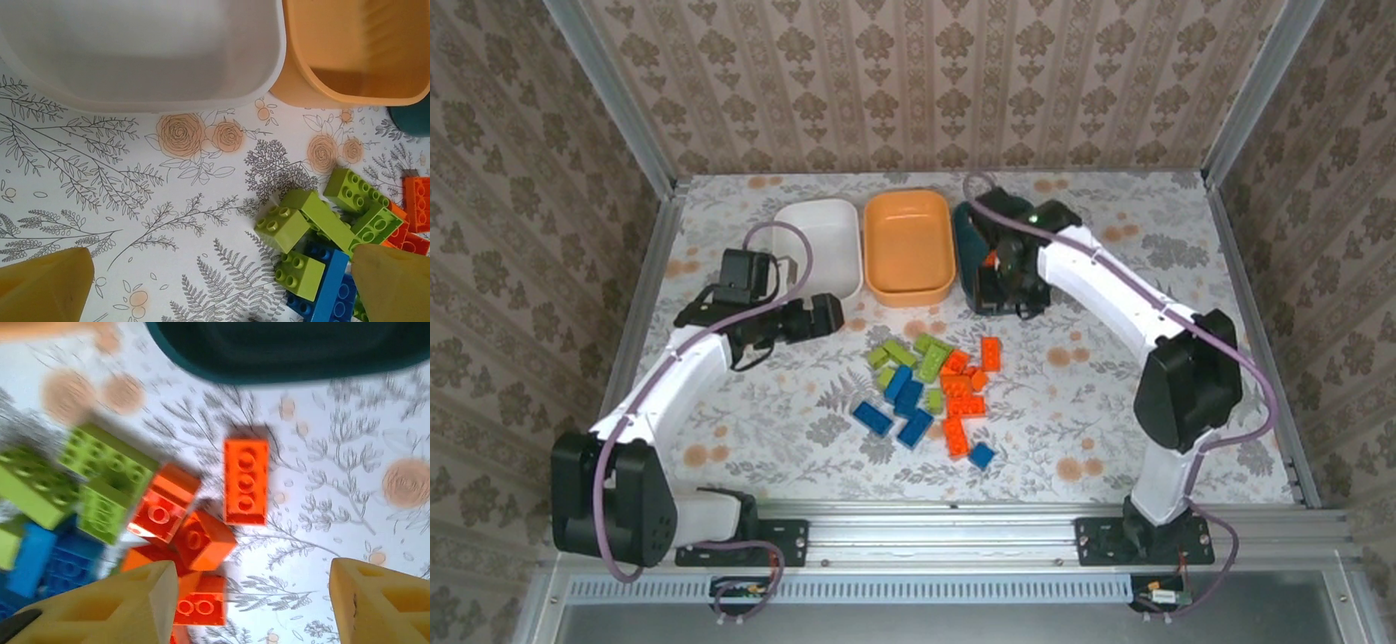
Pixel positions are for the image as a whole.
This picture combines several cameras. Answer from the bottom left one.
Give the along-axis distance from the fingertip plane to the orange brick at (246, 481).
12.3 centimetres more.

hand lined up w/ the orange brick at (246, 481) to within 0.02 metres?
no

